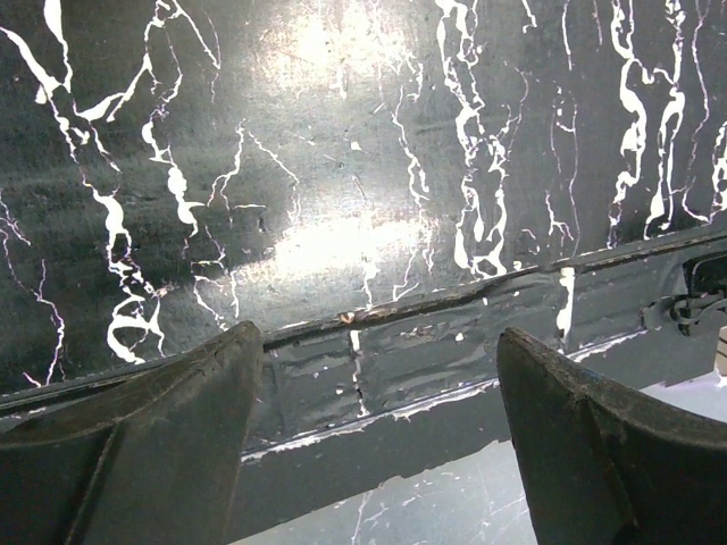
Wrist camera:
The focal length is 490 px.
Estimate the distance between the camera and the point at column 292, row 135. Answer in millimeters.
Answer:
267
Need depth of the point at column 59, row 283 from the camera. Answer in millimeters.
Answer:
245
How far is the point at column 721, row 130 located from the point at column 292, row 135? Answer in millimeters.
Answer:
348
What is the depth value of the point at column 461, row 405? Answer in millimeters.
Answer:
349
Give me the range from the camera to the point at column 368, row 458. Answer in millimeters.
Answer:
330
By how much does the camera's distance to the point at column 721, row 130 exceed its distance to the point at column 142, row 106? Answer in millimeters.
Answer:
140
